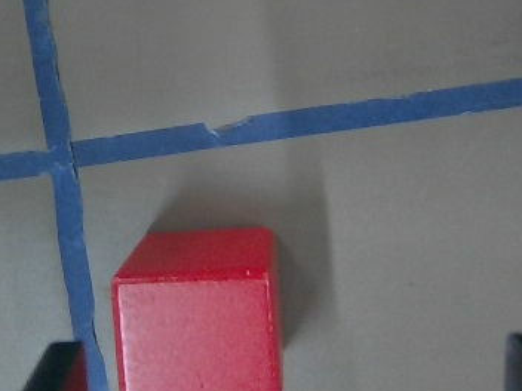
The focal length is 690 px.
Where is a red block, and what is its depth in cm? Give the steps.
Location: (196, 304)
Edge pixels: (116, 334), (279, 325)
Size in pixels = √((279 − 116)² + (334 − 325)²) = 163 px
True size ≈ 4.9 cm
Depth = focal length × true size ÷ size in pixels = 690 × 4.9 ÷ 163 = 20.7 cm
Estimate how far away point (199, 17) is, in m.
0.25
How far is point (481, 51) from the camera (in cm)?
24.1
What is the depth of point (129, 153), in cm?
25.2
